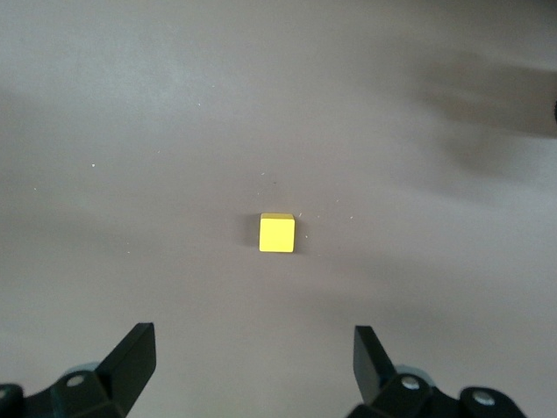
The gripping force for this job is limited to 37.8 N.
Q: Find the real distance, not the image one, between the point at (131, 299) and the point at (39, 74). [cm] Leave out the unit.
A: 37.8
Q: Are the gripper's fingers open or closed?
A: The gripper's fingers are open.
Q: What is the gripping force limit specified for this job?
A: The gripping force limit is 37.8 N.
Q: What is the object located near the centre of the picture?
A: It is a small yellow block.
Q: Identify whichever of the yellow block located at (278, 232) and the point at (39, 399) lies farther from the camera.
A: yellow block located at (278, 232)
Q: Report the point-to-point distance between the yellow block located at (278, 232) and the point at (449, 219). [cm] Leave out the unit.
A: 27.9
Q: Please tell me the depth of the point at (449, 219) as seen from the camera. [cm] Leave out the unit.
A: 54.0
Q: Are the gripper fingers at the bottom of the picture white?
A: No, they are black.
